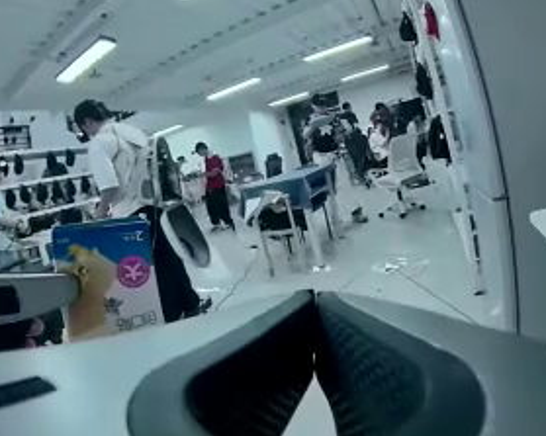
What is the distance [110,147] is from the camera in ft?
5.460

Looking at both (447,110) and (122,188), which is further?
(122,188)

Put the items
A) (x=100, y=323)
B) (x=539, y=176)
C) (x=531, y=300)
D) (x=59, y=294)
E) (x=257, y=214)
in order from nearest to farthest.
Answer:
(x=59, y=294), (x=100, y=323), (x=539, y=176), (x=531, y=300), (x=257, y=214)

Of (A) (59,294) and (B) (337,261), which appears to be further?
(B) (337,261)

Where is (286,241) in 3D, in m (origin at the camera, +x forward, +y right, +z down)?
(3.196, 0.143, 0.253)

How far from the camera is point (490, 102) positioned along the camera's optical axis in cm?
74.0

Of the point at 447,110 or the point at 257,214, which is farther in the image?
the point at 257,214

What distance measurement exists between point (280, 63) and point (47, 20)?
10.124 ft

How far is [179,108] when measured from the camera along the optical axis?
451.6 cm

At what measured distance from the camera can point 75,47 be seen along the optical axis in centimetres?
291.8

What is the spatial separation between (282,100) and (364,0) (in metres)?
1.889

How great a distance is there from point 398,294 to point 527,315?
0.918 metres

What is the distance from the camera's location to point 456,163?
1.290 metres

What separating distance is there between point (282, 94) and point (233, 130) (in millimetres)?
962

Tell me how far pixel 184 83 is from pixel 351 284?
12.850 feet

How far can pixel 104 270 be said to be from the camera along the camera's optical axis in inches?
10.02

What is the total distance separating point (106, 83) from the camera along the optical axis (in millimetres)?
4026

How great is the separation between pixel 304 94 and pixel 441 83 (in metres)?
3.025

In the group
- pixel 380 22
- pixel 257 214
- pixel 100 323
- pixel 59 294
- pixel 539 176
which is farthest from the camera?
pixel 380 22

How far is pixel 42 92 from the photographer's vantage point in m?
3.704

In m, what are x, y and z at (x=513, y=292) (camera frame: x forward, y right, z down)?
(0.899, 0.859, 0.326)

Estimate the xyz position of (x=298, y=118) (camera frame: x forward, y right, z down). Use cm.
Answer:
(417.5, 36.5, -146.9)

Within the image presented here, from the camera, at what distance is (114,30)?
2.861 m
